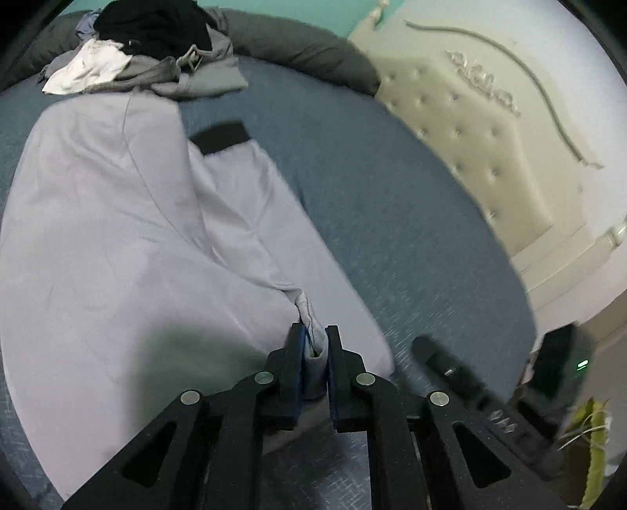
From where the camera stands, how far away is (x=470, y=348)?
0.954ft

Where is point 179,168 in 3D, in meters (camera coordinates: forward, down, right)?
(0.144, -0.070, -0.097)

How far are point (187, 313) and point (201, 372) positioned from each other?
31 millimetres

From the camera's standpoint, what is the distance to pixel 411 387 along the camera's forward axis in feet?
0.698

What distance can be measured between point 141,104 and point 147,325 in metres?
0.190

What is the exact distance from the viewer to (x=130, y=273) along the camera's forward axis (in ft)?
0.321

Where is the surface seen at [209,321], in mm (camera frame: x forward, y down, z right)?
(113, 29, -54)

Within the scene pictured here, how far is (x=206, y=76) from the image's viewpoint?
1.173 feet

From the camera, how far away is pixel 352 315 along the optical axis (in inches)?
7.59

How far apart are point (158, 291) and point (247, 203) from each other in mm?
127

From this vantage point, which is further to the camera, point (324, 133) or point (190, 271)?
point (324, 133)

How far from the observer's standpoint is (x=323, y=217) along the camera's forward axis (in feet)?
0.984

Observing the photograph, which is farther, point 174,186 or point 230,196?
point 230,196

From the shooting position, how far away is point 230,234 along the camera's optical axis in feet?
0.529

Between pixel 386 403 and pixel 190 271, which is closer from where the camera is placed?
pixel 386 403

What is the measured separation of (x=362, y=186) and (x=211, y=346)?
361 mm

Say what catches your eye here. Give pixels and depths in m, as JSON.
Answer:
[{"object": "blue bedspread", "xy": [384, 204], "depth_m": 0.395}, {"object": "pale lavender garment", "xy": [118, 235], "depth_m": 0.100}, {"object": "cream tufted headboard", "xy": [470, 130], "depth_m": 0.586}, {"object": "black cuff", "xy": [221, 137], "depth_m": 0.230}]

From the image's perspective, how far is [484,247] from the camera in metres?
0.504
